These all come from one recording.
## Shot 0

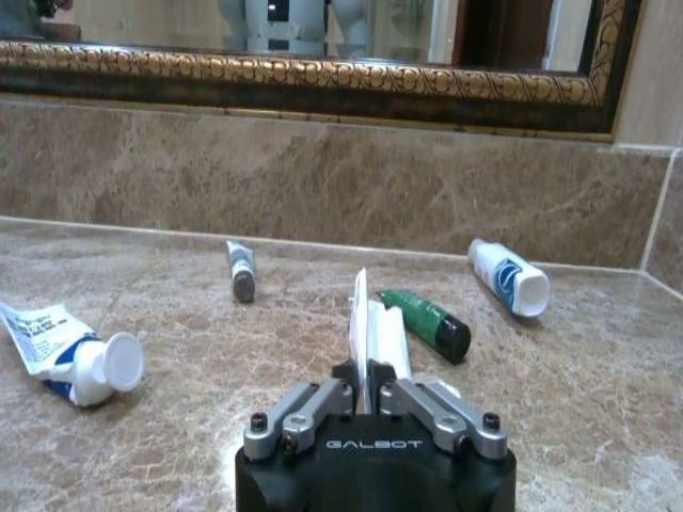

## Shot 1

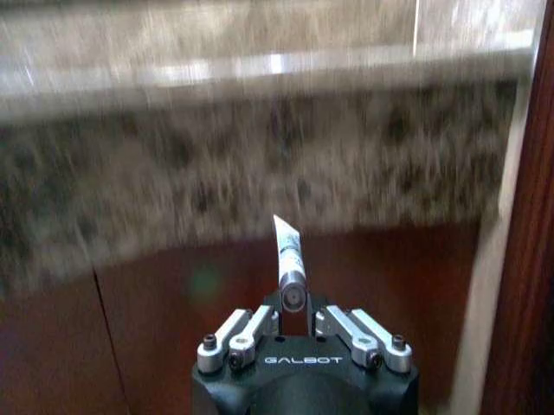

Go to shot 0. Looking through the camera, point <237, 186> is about 46.8 cm away.
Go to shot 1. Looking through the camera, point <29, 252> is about 39.4 cm away.
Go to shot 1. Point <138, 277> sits 39.9 cm from the camera.
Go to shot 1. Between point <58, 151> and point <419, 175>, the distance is 48.1 cm.
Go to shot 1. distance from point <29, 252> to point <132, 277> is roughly 14.4 cm
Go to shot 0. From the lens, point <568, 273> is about 44.8 cm away.
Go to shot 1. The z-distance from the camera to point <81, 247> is 42.2 cm.
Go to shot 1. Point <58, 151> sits 38.2 cm from the camera.
